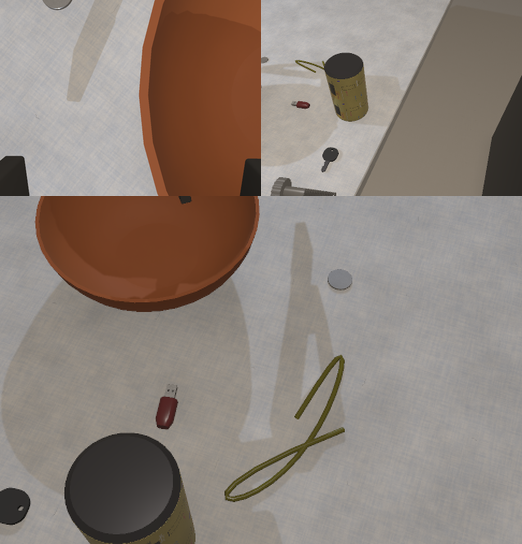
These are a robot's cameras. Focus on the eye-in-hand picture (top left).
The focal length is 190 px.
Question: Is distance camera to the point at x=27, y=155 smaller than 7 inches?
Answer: yes

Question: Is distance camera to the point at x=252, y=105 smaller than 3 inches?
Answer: no

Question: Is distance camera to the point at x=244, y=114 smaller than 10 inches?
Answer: yes

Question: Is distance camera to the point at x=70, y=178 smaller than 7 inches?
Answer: yes

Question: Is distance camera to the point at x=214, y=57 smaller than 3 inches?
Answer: no

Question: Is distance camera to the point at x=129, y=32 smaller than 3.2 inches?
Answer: no

